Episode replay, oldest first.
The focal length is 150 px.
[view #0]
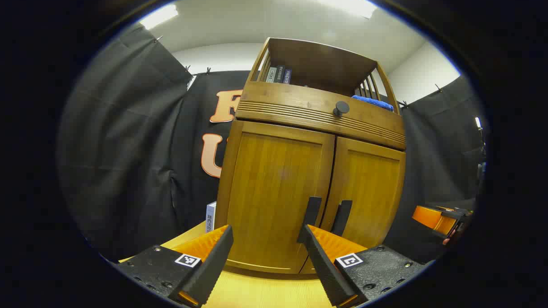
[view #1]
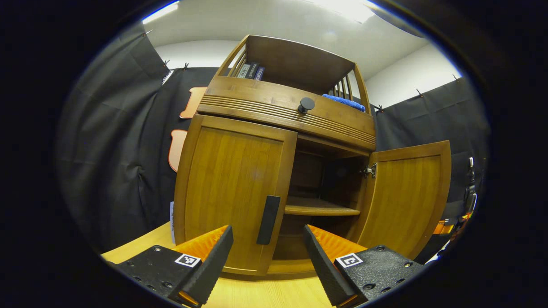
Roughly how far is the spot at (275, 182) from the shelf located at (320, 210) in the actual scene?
Around 0.170 m.
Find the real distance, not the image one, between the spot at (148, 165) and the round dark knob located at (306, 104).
The distance is about 1.005 m.
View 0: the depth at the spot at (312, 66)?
Maybe 0.629 m.
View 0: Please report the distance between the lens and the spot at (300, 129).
Around 0.337 m.
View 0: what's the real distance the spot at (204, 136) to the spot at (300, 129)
Around 0.786 m, point to point.
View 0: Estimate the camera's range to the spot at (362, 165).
Approximately 0.333 m.
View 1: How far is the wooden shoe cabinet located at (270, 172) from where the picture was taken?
It's roughly 0.324 m from the lens.
